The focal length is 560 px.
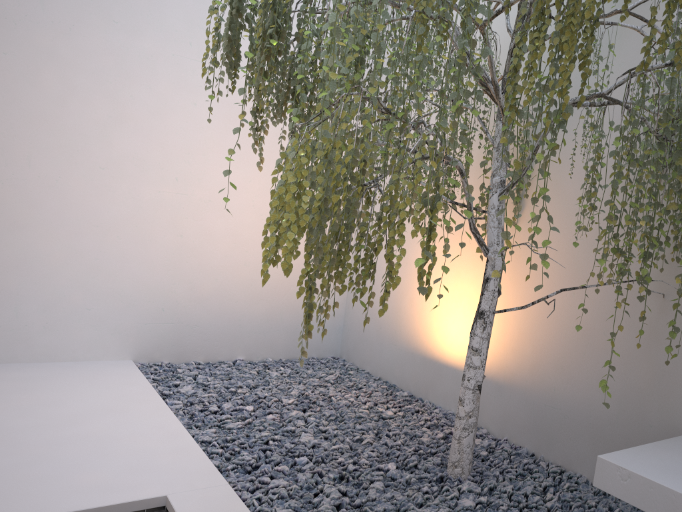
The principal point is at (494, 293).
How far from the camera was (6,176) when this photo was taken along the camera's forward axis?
10.4 ft

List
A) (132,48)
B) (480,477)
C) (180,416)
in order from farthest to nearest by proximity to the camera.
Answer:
(132,48)
(180,416)
(480,477)

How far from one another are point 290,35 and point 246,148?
2.14 meters

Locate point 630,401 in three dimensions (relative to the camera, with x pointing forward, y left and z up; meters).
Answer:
(2.56, -0.61, -0.49)

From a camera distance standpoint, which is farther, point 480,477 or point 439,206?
point 480,477

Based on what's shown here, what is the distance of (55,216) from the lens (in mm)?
3330

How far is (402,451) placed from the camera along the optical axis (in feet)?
9.16

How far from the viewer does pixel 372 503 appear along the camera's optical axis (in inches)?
86.6

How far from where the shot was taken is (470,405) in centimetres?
252

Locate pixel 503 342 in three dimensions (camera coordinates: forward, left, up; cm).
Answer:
(321, -4, -28)

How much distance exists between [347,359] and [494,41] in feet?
8.92

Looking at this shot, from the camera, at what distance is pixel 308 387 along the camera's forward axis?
145 inches

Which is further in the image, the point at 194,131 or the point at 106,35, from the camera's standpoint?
the point at 194,131

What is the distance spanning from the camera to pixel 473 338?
253 cm

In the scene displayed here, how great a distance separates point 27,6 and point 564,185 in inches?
125

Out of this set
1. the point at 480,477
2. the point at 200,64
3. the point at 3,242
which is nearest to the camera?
the point at 480,477

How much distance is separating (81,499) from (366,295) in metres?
2.63

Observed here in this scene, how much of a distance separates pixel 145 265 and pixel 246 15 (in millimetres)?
2249

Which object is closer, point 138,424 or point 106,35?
point 138,424

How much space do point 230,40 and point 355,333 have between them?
2766 mm

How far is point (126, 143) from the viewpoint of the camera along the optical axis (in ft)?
11.5

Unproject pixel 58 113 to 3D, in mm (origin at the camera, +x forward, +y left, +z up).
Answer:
(3268, 2590, 1055)

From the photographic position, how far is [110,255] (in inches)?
139
